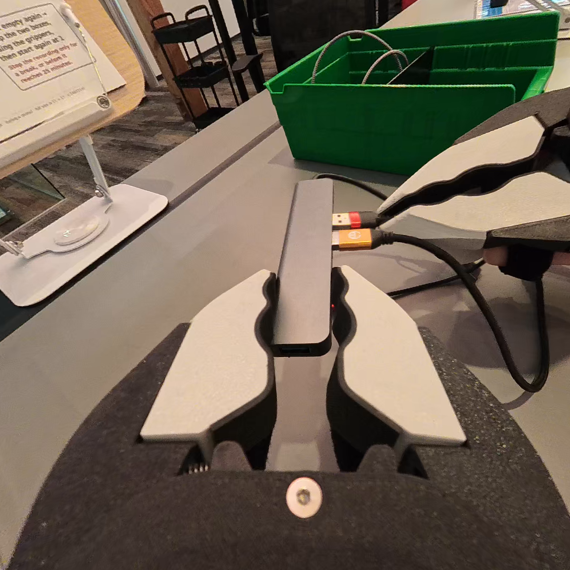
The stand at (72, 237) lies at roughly 426 mm from the camera.
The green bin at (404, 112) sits 298 mm from the camera.
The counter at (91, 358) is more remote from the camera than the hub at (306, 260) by 140 mm.
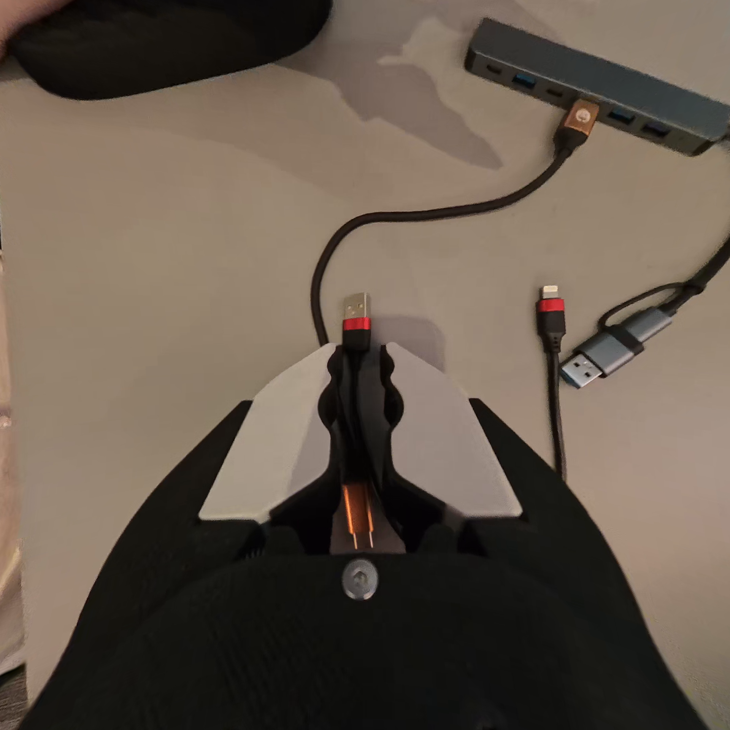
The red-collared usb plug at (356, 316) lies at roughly 147 mm from the camera.
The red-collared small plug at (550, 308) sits 144 mm from the camera.
